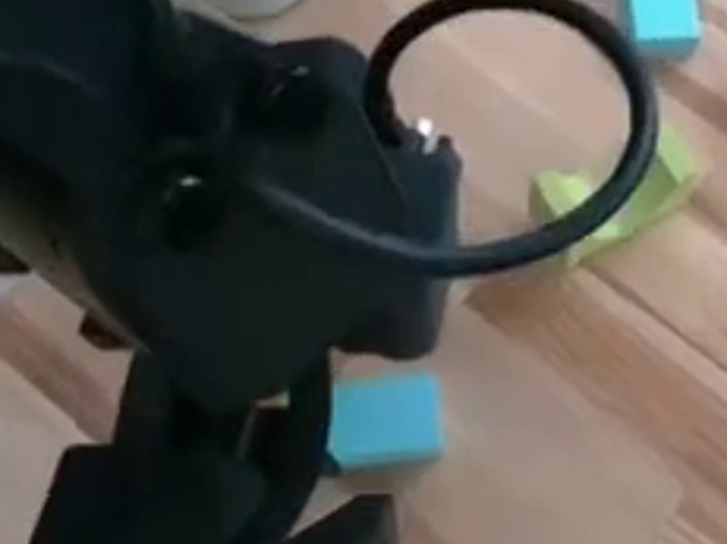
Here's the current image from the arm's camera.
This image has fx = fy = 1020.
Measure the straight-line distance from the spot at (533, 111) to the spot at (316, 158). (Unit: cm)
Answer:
It's about 24.1 cm.
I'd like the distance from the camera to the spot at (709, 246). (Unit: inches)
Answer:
Roughly 16.4 in.
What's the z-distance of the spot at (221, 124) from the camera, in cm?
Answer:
21.9 cm.
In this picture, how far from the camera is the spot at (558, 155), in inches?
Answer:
Estimated at 17.3 in.
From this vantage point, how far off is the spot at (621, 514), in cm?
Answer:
The depth is 37.5 cm.
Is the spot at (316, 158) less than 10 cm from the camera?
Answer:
No
